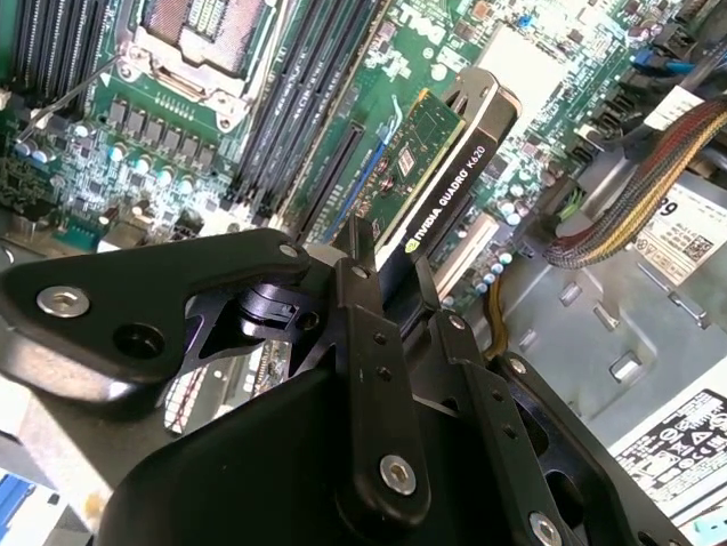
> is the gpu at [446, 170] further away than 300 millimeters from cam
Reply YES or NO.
NO.
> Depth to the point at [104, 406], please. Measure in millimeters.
63 millimeters from the camera.
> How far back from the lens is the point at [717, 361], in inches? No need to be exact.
The camera is 7 inches from the point at [717, 361].
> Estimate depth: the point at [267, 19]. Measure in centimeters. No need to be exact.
Around 23 centimeters.
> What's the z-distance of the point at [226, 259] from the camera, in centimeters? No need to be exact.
The depth is 10 centimeters.
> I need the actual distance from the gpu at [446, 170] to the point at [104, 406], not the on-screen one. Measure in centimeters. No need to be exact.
It's about 10 centimeters.
